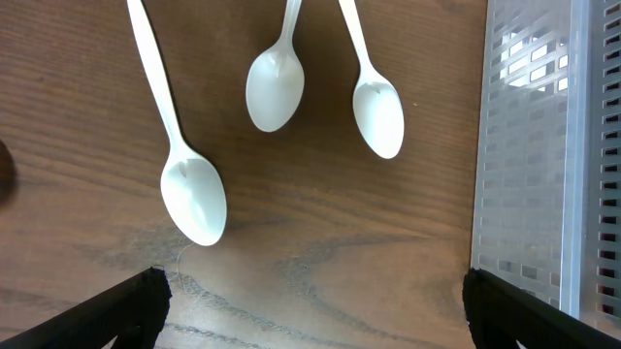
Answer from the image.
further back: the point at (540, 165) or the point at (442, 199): the point at (442, 199)
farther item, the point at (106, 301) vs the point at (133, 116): the point at (133, 116)
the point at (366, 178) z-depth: 22.8 centimeters
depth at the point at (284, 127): 22.0 centimeters
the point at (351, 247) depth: 22.2 centimeters
